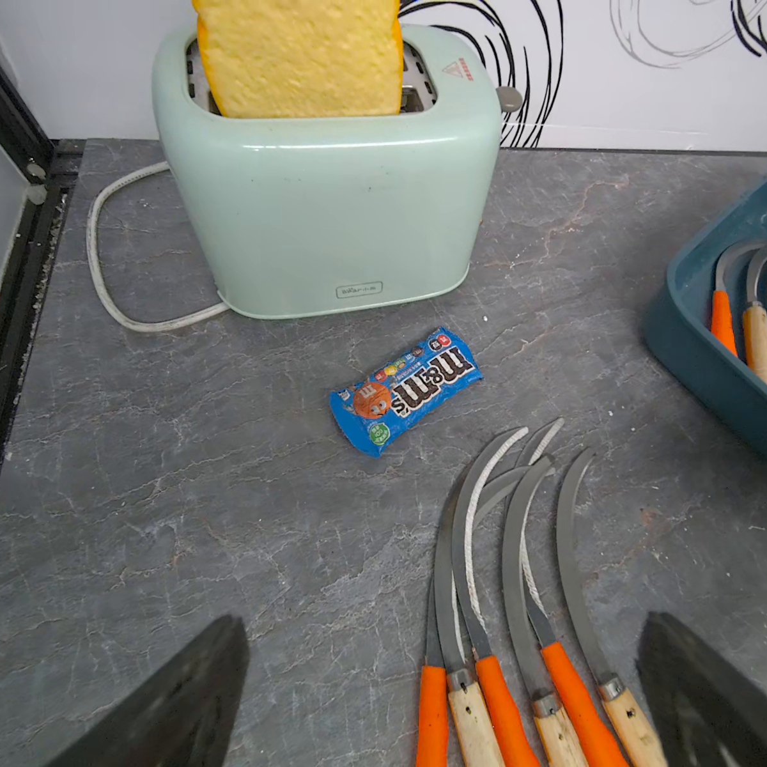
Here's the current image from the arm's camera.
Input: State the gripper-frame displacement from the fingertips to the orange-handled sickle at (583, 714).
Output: right 3.6 in, then down 8.3 in, then forward 3.7 in
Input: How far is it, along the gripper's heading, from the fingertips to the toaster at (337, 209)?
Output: 9.5 in
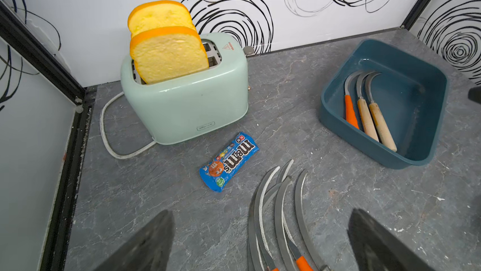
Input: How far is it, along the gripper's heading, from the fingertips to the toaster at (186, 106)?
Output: 9.8 in
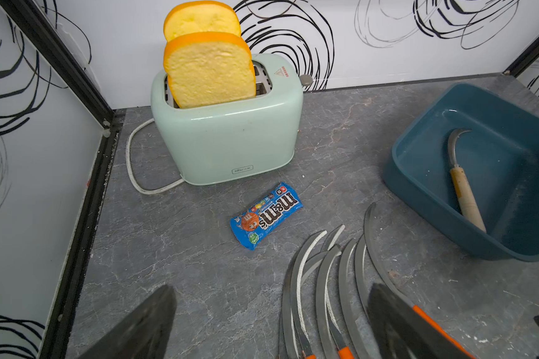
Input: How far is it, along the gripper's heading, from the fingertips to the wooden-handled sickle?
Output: 9.5 in
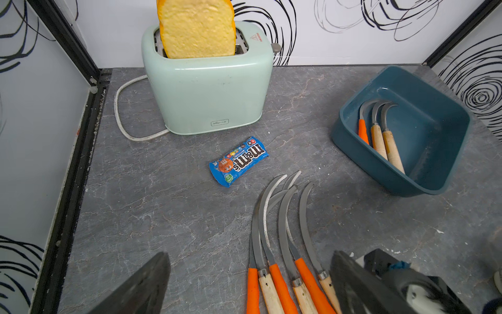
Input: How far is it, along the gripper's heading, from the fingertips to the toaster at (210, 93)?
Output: 10.2 in
